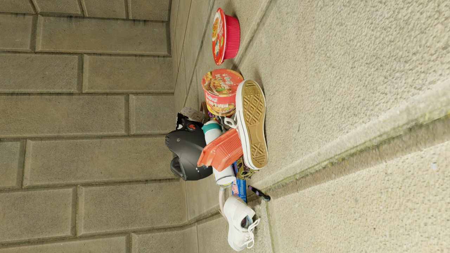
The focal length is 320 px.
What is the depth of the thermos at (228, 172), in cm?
110.6
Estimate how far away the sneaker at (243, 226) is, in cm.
95.5
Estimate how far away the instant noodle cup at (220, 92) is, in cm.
106.9
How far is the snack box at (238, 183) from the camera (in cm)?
108.5
